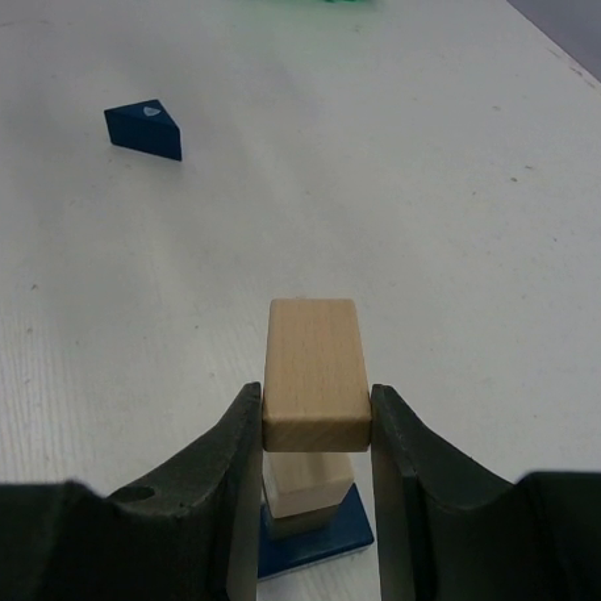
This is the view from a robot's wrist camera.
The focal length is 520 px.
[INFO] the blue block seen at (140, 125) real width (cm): 3.3
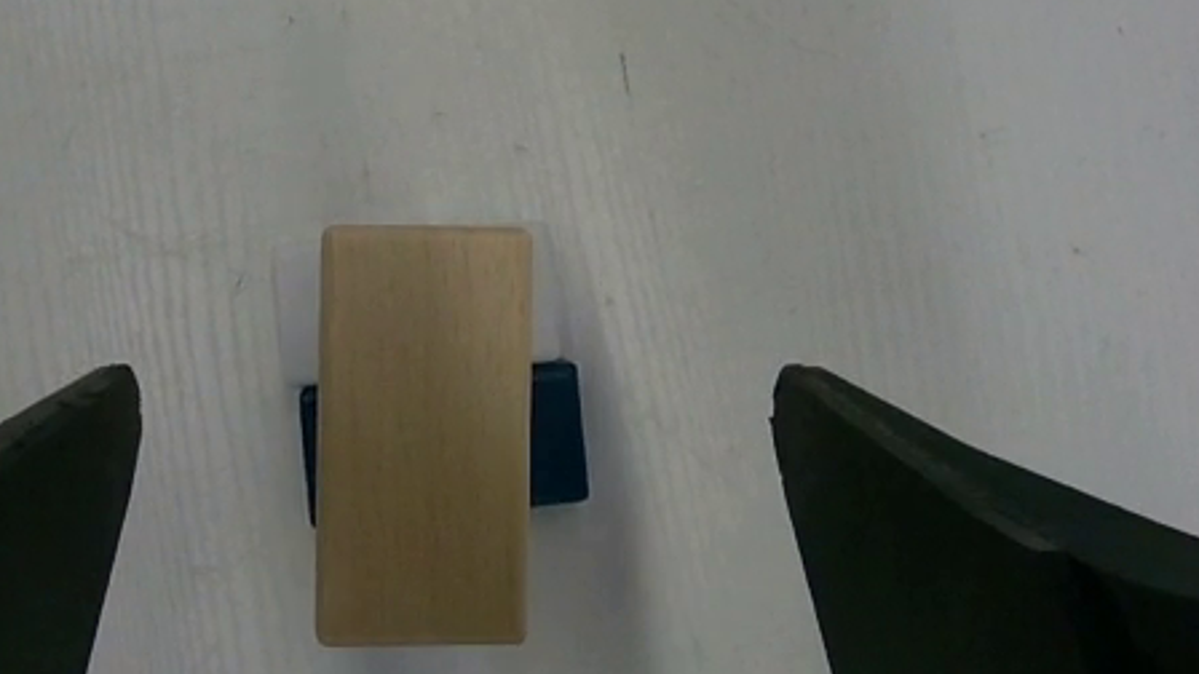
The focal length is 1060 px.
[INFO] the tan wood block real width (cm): 2.8
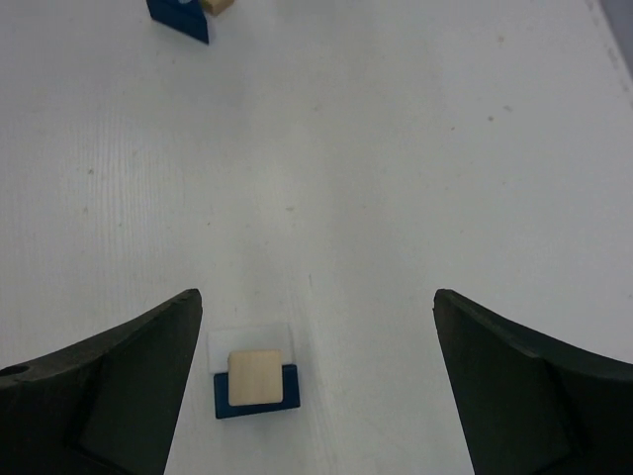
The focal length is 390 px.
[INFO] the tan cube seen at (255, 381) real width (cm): 2.9
